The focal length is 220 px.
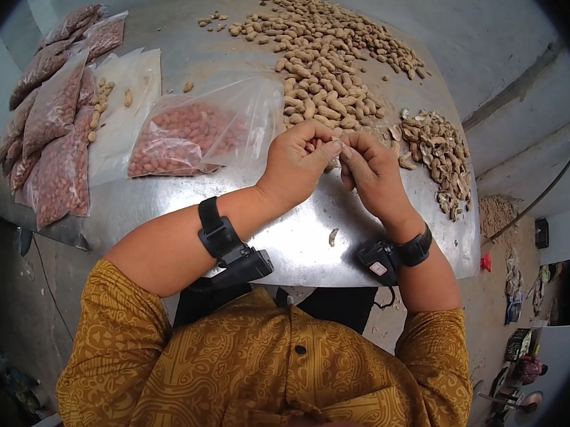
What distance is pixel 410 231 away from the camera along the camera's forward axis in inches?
8.94

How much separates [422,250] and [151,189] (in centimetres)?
37.7

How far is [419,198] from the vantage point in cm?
33.9

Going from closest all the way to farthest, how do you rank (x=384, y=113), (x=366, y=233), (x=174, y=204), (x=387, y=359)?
(x=387, y=359) < (x=174, y=204) < (x=366, y=233) < (x=384, y=113)

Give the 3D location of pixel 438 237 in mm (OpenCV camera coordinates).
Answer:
(287, 44, 333)

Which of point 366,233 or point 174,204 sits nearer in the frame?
point 174,204

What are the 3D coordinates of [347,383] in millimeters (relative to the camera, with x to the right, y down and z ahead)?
(66, 173, 165)

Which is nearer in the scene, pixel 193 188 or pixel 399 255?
pixel 399 255

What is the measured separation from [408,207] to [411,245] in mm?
46

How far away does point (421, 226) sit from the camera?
0.231m

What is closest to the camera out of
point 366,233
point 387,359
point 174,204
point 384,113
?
point 387,359

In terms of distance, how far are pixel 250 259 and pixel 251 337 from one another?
8.6 centimetres

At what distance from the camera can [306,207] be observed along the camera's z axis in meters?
0.303

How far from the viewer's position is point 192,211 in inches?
8.51

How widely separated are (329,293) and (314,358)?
0.317 metres

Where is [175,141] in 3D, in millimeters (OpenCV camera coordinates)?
(-151, -100, 263)

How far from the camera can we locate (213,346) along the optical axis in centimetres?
18.2

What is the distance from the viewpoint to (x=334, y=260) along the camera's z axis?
11.56 inches

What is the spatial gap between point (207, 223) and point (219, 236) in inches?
0.72

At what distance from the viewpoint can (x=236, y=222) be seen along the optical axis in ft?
0.711

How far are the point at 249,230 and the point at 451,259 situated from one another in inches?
15.39

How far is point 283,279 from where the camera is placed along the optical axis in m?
0.282
